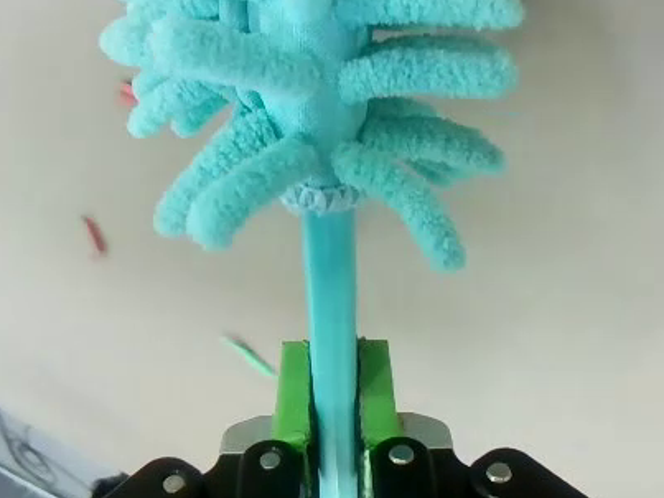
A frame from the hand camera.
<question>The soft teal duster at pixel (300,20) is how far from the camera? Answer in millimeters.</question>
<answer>It's roughly 91 mm from the lens.</answer>
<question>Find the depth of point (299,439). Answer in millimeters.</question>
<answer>115 mm, roughly.</answer>
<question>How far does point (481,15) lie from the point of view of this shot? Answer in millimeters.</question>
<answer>91 mm from the camera.</answer>
